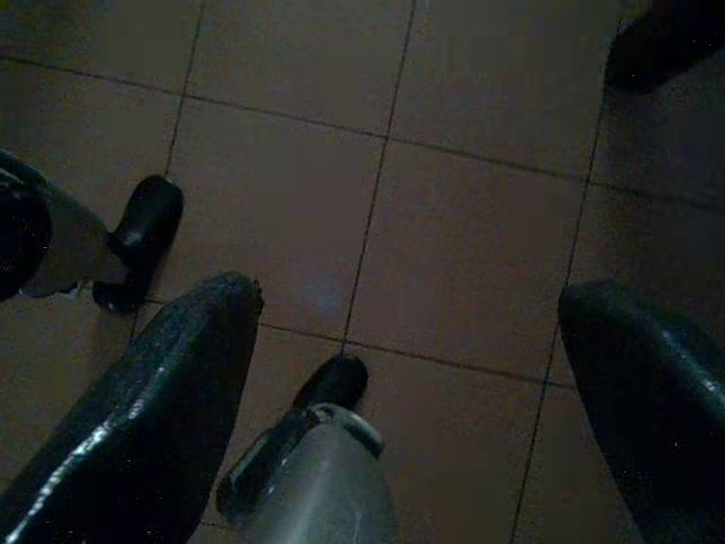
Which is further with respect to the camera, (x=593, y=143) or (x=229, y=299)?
(x=593, y=143)

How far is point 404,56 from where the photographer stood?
2.156 feet

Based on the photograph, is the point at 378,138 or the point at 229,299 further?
the point at 378,138

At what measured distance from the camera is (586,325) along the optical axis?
0.287ft

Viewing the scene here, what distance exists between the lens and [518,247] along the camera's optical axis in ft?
2.110

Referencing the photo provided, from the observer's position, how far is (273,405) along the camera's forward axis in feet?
2.170

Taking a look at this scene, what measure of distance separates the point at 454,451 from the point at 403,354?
15.4cm

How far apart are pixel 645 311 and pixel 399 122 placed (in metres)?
0.618

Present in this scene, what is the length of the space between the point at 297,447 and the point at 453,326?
402 millimetres

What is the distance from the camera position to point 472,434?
0.643m

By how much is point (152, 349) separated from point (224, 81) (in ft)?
2.195

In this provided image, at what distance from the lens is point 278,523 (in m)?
0.187

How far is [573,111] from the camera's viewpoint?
646 mm

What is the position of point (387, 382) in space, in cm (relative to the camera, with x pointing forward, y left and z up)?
(65.3, -3.6, -16.8)

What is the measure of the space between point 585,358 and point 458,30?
674 mm

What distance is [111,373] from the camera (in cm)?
6.4

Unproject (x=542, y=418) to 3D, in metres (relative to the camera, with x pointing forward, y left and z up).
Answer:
(0.640, -0.250, -0.217)

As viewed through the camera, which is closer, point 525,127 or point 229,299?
point 229,299

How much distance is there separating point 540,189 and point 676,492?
0.628 m

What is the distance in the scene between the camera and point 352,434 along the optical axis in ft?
1.096

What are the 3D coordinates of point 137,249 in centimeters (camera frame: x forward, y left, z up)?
(62.1, 30.4, 1.8)
